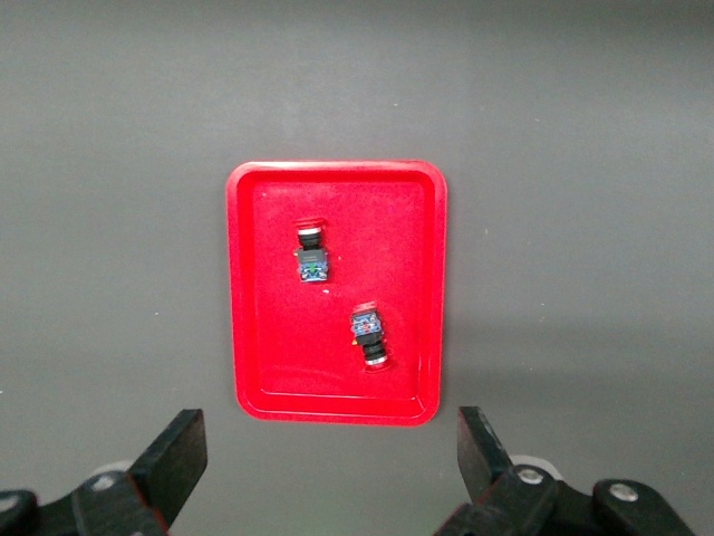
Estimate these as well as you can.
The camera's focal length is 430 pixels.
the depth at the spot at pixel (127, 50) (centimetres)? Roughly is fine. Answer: Approximately 54 cm.
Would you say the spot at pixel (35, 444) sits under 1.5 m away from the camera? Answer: Yep.
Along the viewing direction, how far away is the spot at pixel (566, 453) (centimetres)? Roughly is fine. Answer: Approximately 57 cm.
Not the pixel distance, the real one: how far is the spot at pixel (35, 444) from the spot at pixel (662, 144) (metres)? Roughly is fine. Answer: Approximately 0.94 m.
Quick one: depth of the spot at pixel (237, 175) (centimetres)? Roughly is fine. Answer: Approximately 53 cm.
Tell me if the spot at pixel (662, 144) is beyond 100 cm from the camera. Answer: Nope.
